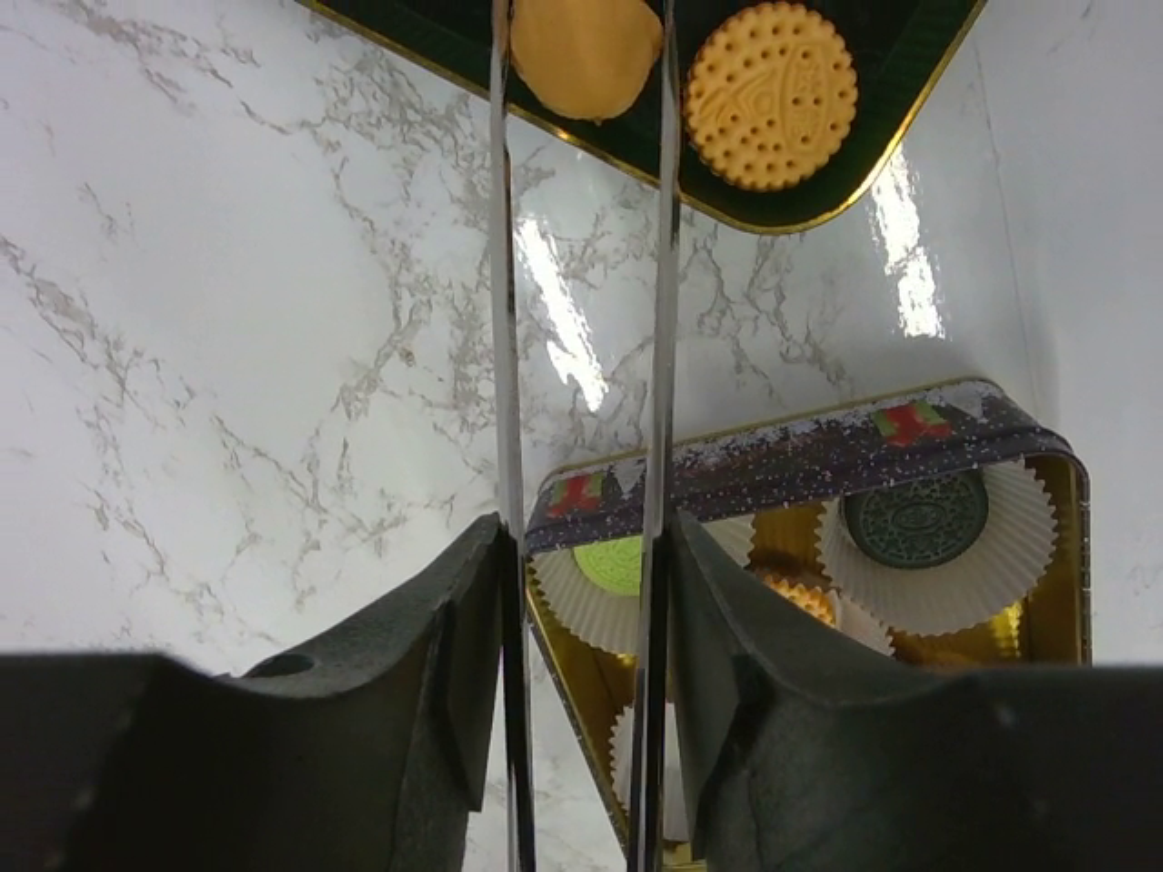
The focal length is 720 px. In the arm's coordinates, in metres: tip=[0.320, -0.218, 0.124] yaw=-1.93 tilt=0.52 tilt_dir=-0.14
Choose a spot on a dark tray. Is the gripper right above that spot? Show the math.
Dark tray: pixel (902, 40)
Going straight down, the gripper lands at: (627, 375)
Error right in the image ≈ 0.076 m
Error up in the image ≈ 0.102 m
Image right, in the arm's axes = (cos(yaw), sin(yaw)) = (cos(-1.93), sin(-1.93)) = (-0.352, -0.936)
Image up, in the arm's axes = (-sin(yaw), cos(yaw)) = (0.936, -0.352)
Move = error right * image right + error up * image up = 0.076 * (-0.352, -0.936) + 0.102 * (0.936, -0.352) = (0.069, -0.107) m
Goal = tip + move = (0.320, -0.218) + (0.069, -0.107) = (0.389, -0.325) m
Length of the move = sqrt(0.069^2 + (-0.107)^2) = 0.127 m
Lined up (within 0.02 m)? 0.127 >= 0.02, so no
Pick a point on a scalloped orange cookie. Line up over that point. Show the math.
Scalloped orange cookie: pixel (769, 113)
Going straight down, the gripper lands at: (627, 375)
Error right in the image ≈ 0.041 m
Error up in the image ≈ 0.084 m
Image right, in the arm's axes = (cos(yaw), sin(yaw)) = (cos(-1.93), sin(-1.93)) = (-0.352, -0.936)
Image up, in the arm's axes = (-sin(yaw), cos(yaw)) = (0.936, -0.352)
Move = error right * image right + error up * image up = 0.041 * (-0.352, -0.936) + 0.084 * (0.936, -0.352) = (0.064, -0.068) m
Goal = tip + move = (0.320, -0.218) + (0.064, -0.068) = (0.384, -0.286) m
Length of the move = sqrt(0.064^2 + (-0.068)^2) = 0.093 m
Already lined up (within 0.02 m)? 0.093 >= 0.02, so no
